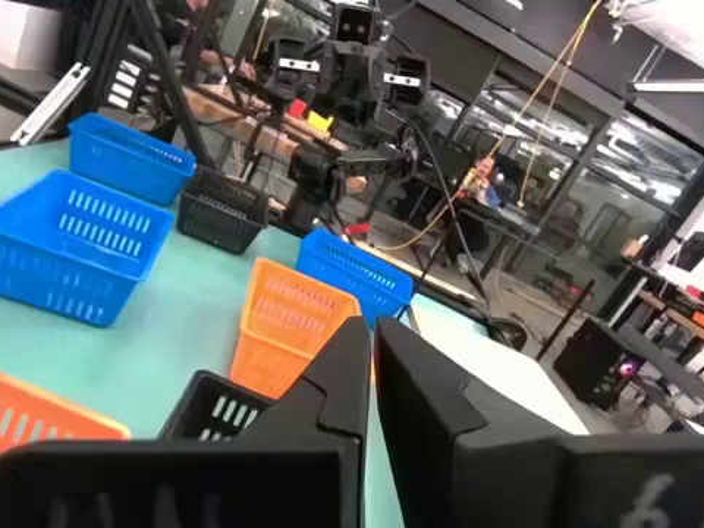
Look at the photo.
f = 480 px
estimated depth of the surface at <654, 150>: 3.83 m
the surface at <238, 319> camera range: 0.46 m
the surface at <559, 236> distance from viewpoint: 3.99 m
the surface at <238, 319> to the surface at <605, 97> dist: 4.08 m
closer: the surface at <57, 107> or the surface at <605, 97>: The surface at <57, 107>
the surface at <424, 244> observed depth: 3.90 m
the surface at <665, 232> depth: 3.98 m
